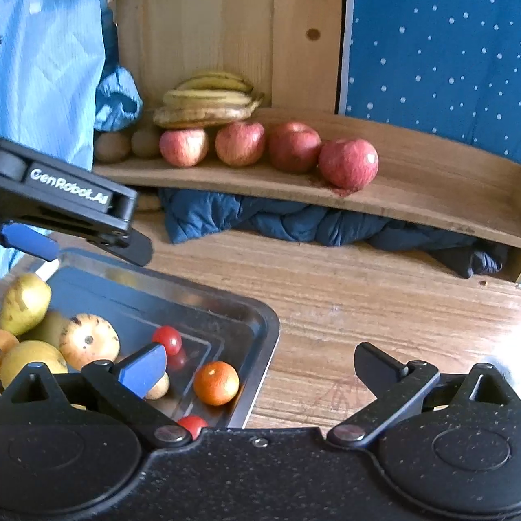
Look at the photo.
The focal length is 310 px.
How far should the jaws open to grab the small orange at [216, 383] (centimetres)? Answer in a sentence. The physical width of the small orange at [216, 383] comes out to 3.2 cm.
